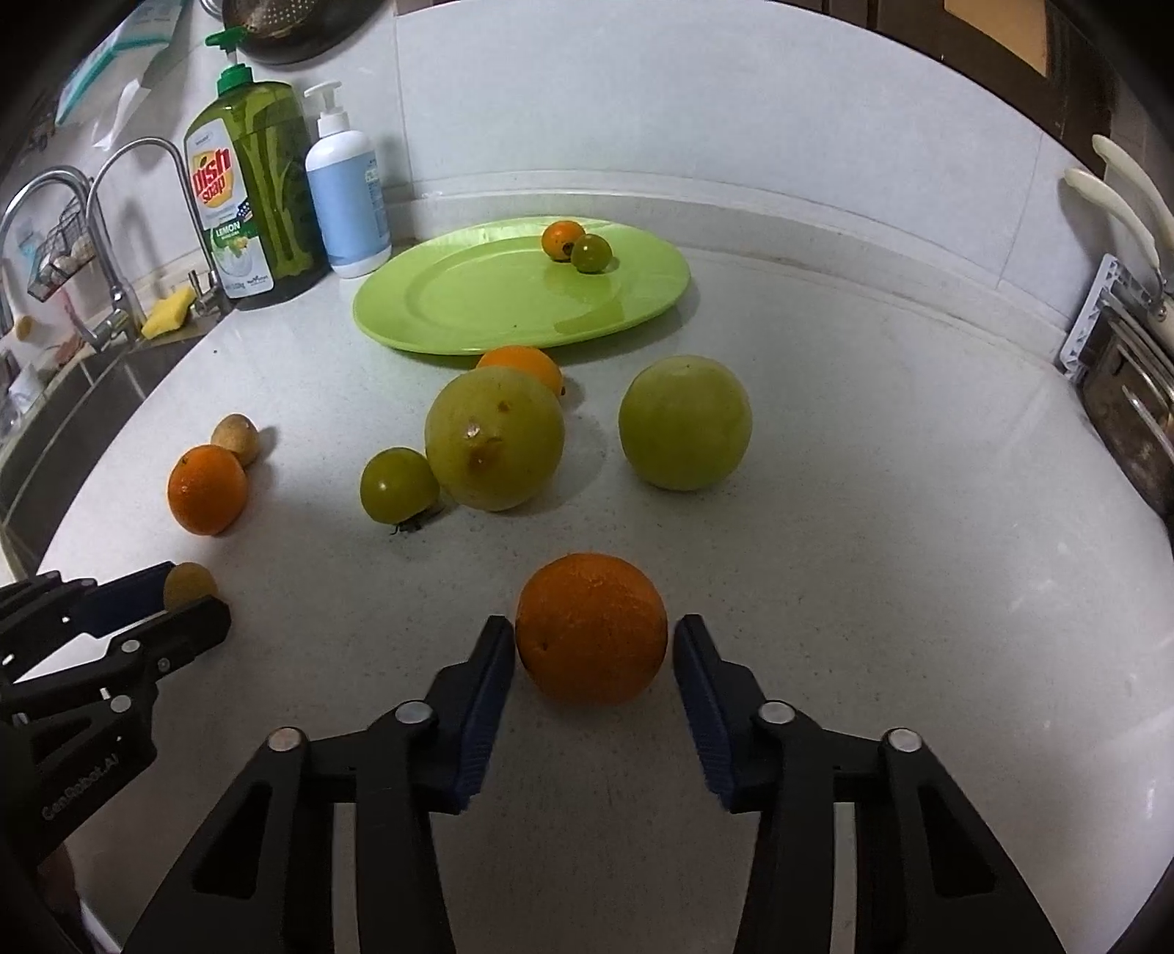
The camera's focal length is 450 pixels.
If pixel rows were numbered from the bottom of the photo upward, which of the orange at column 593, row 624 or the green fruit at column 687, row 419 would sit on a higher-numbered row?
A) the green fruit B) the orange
A

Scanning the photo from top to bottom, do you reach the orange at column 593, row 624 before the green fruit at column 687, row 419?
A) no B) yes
A

